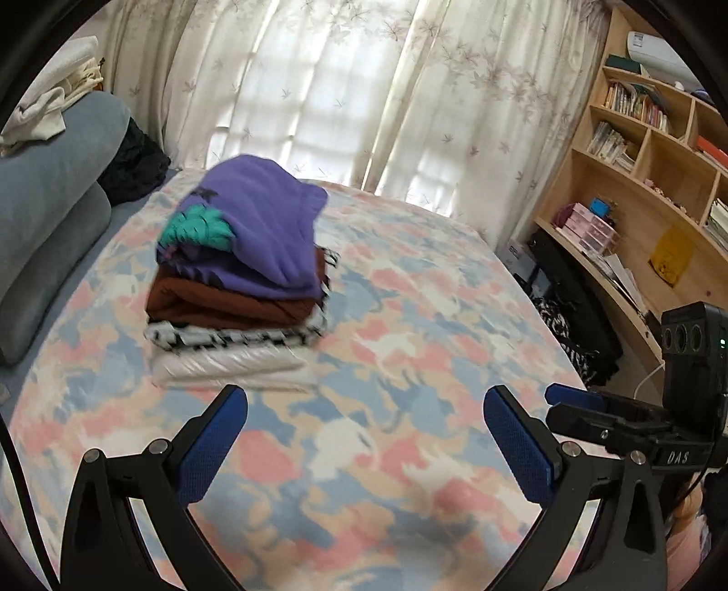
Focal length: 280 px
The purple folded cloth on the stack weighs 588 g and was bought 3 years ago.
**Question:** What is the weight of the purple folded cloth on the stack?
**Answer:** 588 g

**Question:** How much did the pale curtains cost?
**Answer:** I can't tell the price of the curtains from the photo.

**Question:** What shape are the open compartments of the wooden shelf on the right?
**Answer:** Roughly rectangular

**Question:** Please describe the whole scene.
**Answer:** A stack of folded cloth items, with a purple one on top, sits on a large surface covered in a pastel patterned fabric. Light comes through pale curtains at the back, grey cushions are on the left, and a wooden shelf with books is on the right. Black gripper parts are visible in the foreground.

**Question:** Check which of the purple garment seen at (264,218) and the patterned bed seen at (410,318) is farther from the camera.
**Answer:** patterned bed

**Question:** Compute the norm of the vector from the purple garment seen at (264,218) to the patterned bed seen at (410,318). Use cm. Leave out the unit.
**Answer:** 43.0

